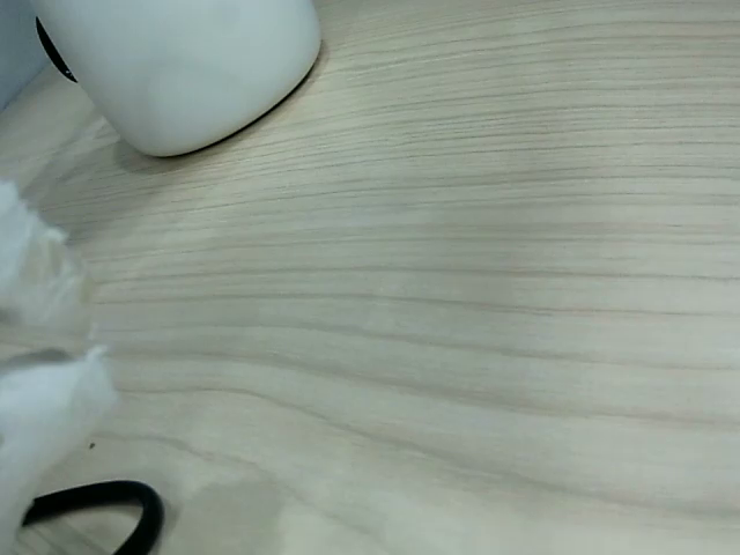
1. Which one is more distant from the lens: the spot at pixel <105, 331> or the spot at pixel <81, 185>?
spot at pixel <81, 185>
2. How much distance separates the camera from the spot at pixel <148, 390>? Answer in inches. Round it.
3
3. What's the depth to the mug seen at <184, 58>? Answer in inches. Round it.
4
